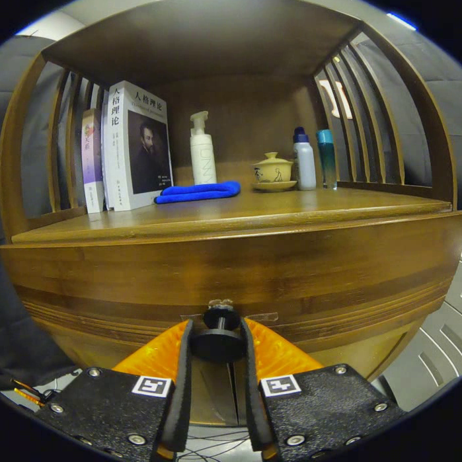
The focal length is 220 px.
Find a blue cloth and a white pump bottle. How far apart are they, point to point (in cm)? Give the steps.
Blue cloth: pixel (220, 190), depth ≈ 33.7 cm
White pump bottle: pixel (199, 139), depth ≈ 36.3 cm
Difference across the image ≈ 12.5 cm
Depth difference = 36.3 - 33.7 = 2.6 cm
Distance = √(difference across the image² + depth difference²) = √(12.5² + 2.6²) = 12.8 cm
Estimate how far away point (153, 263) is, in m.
0.155
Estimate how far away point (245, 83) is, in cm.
40.5
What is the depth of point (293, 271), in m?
0.146
